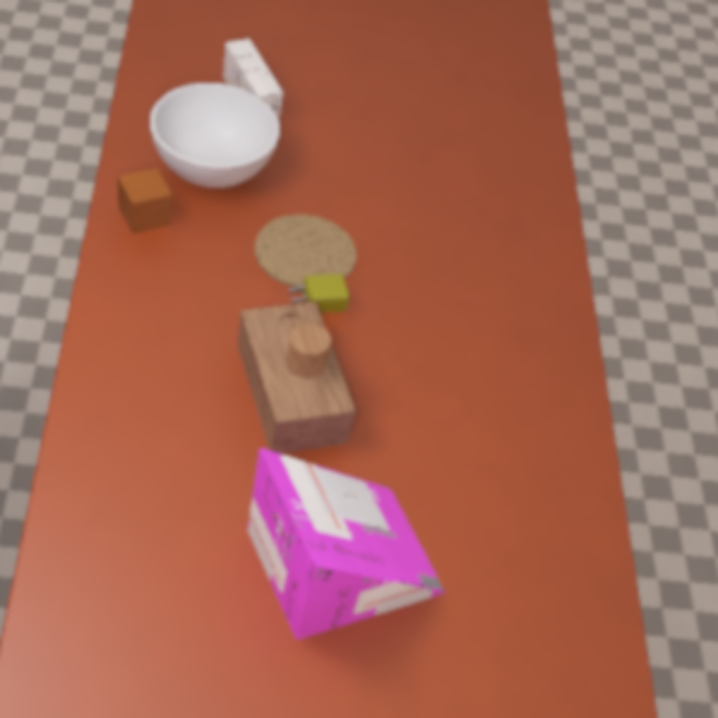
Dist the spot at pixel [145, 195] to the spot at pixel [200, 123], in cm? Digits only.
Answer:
15
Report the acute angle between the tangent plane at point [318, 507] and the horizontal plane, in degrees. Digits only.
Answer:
41
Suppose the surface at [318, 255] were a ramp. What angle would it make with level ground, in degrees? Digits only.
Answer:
0
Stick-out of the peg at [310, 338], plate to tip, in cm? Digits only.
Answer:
3
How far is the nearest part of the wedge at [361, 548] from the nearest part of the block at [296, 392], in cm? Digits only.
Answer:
6
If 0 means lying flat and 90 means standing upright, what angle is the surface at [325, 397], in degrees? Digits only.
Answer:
0
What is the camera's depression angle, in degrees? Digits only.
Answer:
48
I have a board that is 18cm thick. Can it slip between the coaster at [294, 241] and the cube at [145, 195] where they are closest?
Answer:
nope
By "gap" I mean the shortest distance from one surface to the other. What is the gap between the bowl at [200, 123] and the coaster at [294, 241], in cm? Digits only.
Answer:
5
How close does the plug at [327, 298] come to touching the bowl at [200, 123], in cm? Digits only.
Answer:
13
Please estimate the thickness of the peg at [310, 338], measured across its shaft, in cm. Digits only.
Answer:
3
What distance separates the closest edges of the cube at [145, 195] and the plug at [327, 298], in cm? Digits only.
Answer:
14
